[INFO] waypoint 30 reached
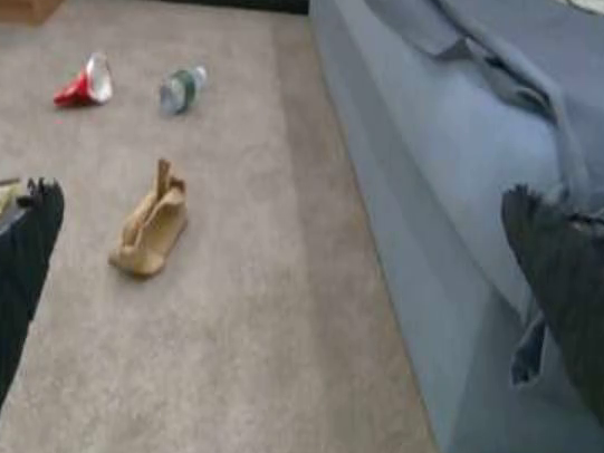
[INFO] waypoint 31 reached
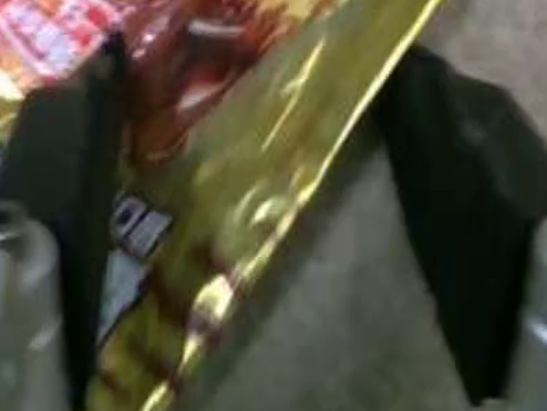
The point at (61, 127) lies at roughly 0.10 m from the camera.
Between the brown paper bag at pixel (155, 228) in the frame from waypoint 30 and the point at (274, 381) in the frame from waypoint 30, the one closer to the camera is the point at (274, 381) in the frame from waypoint 30.
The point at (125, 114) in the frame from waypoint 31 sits 0.12 m from the camera.
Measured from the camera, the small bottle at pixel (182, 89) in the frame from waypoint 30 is 1.12 m away.
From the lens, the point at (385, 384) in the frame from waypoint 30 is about 0.66 m away.
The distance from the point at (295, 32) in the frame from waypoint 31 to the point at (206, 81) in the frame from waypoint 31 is 0.02 m.
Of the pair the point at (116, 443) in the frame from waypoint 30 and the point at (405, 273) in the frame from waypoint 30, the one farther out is the point at (405, 273) in the frame from waypoint 30.
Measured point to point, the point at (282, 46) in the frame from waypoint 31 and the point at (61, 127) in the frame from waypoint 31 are 0.04 m apart.
